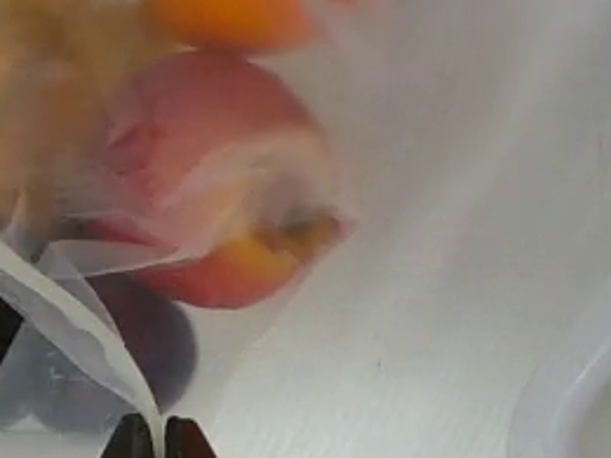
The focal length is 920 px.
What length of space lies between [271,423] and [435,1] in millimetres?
172

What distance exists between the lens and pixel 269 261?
0.27m

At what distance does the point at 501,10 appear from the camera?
1.131ft

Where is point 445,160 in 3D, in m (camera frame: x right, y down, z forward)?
(0.049, -0.024, 0.349)

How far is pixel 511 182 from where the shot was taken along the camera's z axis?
33.9 cm

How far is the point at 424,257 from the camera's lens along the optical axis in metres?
0.35

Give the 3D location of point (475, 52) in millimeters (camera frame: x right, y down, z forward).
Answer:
(59, -62, 347)

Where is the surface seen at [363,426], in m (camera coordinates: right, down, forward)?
(0.021, 0.076, 0.353)

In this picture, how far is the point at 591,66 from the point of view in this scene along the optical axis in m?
0.33

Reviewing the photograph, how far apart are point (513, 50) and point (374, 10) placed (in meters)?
0.06

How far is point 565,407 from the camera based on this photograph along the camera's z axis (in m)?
0.23

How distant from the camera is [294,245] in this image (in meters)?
0.27

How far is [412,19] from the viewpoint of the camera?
1.174ft

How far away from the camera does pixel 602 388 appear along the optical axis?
0.23 m

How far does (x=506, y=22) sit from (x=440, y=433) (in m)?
0.15
